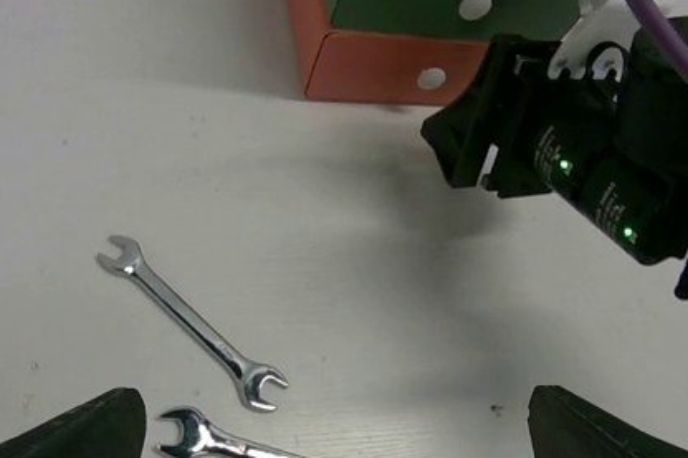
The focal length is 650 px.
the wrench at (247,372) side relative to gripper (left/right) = Left.
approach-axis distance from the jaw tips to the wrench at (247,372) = 0.155 meters.
